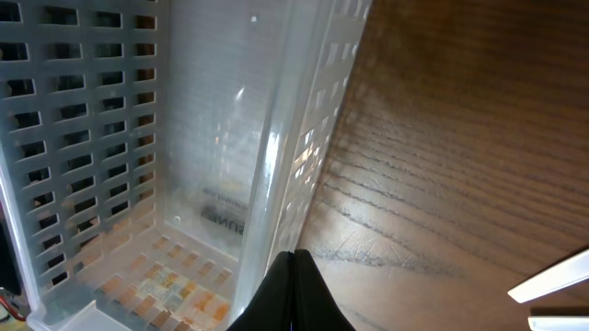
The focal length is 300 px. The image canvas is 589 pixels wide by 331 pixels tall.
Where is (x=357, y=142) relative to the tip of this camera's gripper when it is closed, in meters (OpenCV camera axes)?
(0.033, -0.046, 0.056)

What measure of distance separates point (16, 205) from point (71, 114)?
0.157 ft

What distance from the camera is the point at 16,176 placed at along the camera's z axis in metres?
0.131

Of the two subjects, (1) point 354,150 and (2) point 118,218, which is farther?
(2) point 118,218

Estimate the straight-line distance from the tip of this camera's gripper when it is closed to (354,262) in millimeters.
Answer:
94

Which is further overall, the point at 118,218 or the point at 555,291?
the point at 118,218

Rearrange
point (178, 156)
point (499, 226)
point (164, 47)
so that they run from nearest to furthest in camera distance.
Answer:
point (499, 226) < point (164, 47) < point (178, 156)

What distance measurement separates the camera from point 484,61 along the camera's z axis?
0.389 feet

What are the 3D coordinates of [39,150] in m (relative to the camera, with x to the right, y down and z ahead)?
(-0.117, -0.006, 0.136)

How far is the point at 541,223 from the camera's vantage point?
132 mm

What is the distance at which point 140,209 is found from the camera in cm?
20.5

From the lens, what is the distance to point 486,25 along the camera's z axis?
0.375 ft

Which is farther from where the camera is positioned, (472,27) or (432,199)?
(432,199)

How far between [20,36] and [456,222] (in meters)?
0.206

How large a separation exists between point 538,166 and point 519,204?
0.019 metres

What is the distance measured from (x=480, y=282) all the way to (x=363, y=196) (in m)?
0.074

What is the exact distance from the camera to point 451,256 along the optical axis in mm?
153

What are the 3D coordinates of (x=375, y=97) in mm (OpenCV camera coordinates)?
(39, -31, 140)

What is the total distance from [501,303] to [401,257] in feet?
0.172

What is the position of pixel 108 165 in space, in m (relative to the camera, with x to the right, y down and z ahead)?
(-0.106, 0.000, 0.171)

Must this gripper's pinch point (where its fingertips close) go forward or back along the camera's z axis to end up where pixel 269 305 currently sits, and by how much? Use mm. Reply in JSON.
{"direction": "back", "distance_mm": 33}

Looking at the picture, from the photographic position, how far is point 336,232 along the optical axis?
17.5 cm

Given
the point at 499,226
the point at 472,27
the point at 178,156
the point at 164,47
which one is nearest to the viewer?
the point at 472,27

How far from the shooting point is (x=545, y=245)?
5.28 inches

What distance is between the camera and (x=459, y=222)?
145 mm

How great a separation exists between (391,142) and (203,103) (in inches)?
4.36

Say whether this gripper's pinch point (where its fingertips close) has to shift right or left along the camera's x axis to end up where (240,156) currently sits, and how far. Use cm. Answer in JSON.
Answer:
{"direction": "left", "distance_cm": 3.1}
